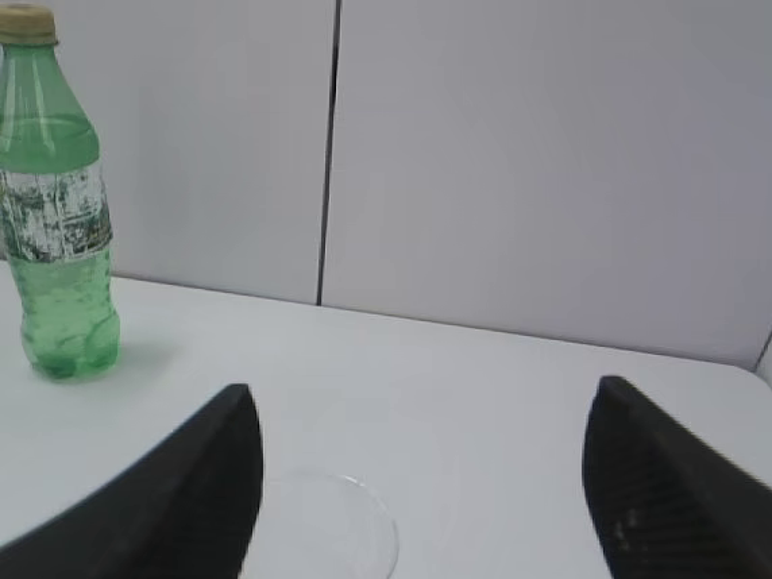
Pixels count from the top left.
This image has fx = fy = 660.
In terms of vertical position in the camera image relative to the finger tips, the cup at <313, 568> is further down.
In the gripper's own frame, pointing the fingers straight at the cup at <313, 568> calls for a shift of 5.7 centimeters to the left and 19.5 centimeters down.
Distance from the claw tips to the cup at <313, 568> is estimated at 25.7 centimeters.
